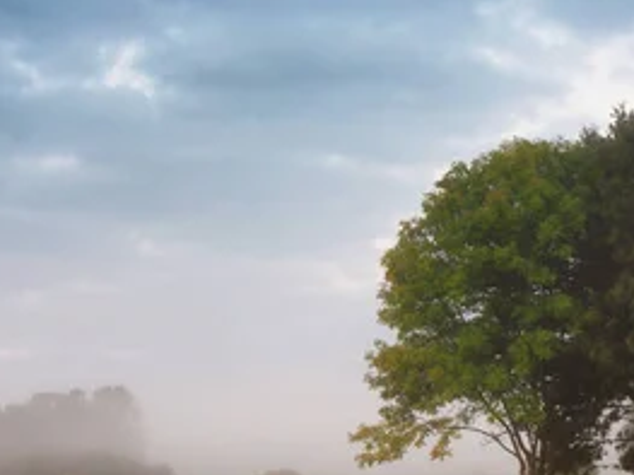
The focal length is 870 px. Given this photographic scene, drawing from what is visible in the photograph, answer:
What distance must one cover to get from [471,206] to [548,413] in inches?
358

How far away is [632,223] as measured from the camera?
32718 mm

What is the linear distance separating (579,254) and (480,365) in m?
6.33

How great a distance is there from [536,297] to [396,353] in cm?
616

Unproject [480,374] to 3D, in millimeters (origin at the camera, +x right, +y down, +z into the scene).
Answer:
(6440, 5357, 33894)

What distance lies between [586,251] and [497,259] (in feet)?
14.5

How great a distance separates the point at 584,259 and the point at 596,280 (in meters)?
1.02

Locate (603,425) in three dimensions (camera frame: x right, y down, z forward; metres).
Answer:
(11.55, 7.54, 34.66)

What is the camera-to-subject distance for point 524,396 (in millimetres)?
33624

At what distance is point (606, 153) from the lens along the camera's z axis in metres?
35.1

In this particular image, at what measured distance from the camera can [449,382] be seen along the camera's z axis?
34.3 meters

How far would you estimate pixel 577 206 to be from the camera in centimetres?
3520

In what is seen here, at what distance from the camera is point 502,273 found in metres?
36.0

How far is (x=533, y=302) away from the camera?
3457 centimetres

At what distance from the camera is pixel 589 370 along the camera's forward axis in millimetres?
34309

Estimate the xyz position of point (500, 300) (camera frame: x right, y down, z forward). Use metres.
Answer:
(7.56, 2.57, 35.50)

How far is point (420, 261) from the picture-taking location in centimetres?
3632

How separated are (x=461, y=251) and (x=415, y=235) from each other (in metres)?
3.14
